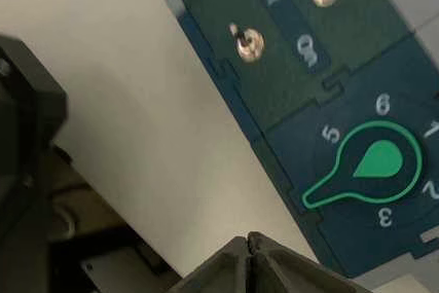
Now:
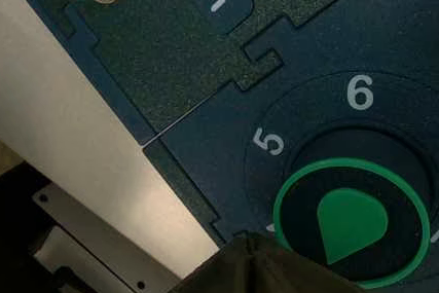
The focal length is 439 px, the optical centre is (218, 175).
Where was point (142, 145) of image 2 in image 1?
[250, 141]
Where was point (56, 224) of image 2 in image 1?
[95, 288]
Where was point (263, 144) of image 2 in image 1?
[328, 135]
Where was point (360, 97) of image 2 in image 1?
[383, 106]
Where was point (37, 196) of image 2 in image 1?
[85, 264]
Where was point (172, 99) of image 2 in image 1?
[276, 111]
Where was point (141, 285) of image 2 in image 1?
out of view
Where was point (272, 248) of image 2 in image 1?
on the gripper
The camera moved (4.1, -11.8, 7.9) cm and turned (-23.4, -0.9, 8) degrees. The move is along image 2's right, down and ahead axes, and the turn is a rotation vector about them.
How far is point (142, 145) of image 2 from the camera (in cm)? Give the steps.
Same point in image 1: (250, 141)
Lens distortion: small
With the camera's turn undone = (250, 141) rotated by (23.4, 0.9, -8) degrees = (242, -62)
Shift in y = -62 − 145 = -207 px
Pixels from centre = -62 − 175 = -237 px
Depth = (focal length × move down − pixels from centre × move ahead) ÷ shift = (439 × (-11.8) − (-237) × 7.9) ÷ (-207) = (-5180.2 − (-1872.3)) ÷ (-207) = -3307.9 ÷ (-207) = 16.0 cm
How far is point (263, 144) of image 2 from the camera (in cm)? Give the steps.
Same point in image 1: (328, 135)
Lens distortion: small
With the camera's turn undone = (328, 135) rotated by (23.4, 0.9, -8) degrees = (330, -83)
Shift in y = -83 − 144 = -227 px
Pixels from centre = -83 − 175 = -258 px
Depth = (focal length × move down − pixels from centre × move ahead) ÷ shift = (439 × (-11.8) − (-258) × 7.9) ÷ (-227) = (-5180.2 − (-2038.2)) ÷ (-227) = -3142 ÷ (-227) = 13.8 cm
